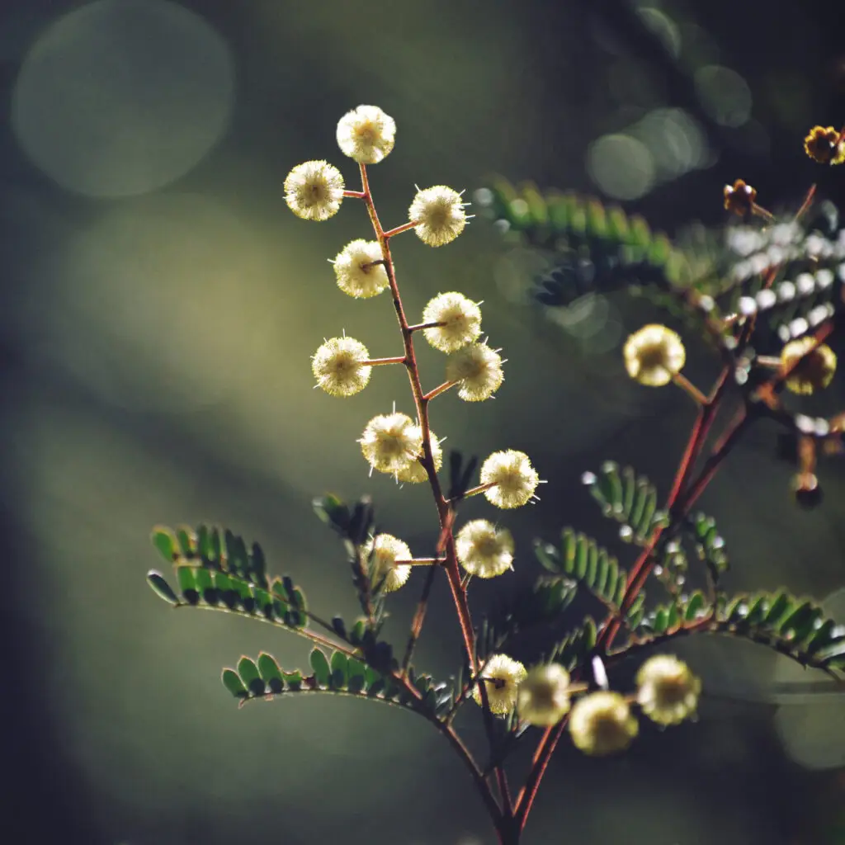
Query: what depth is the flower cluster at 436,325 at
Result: Maybe 13.7 cm.
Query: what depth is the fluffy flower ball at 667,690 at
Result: Maybe 11.6 cm.
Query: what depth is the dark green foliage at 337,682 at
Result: Maybe 13.6 cm.
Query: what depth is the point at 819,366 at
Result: Maybe 12.1 cm.
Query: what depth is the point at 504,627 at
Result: Maybe 13.7 cm.
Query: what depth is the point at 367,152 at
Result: Maybe 13.6 cm.
